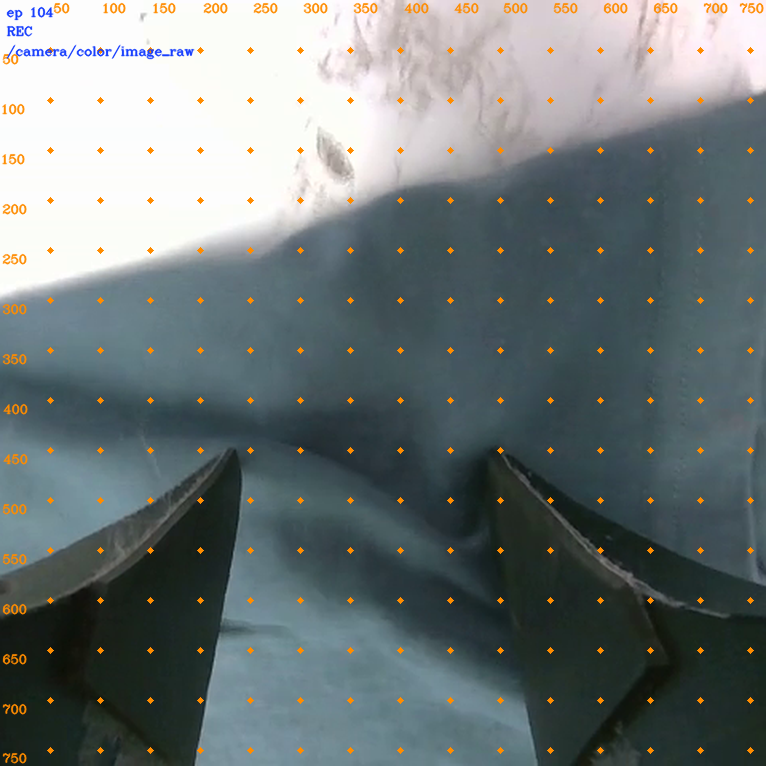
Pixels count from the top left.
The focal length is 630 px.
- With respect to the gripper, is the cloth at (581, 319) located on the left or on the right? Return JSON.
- {"answer": "right"}
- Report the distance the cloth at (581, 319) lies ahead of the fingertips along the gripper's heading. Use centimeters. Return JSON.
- {"answer_cm": 1.6}
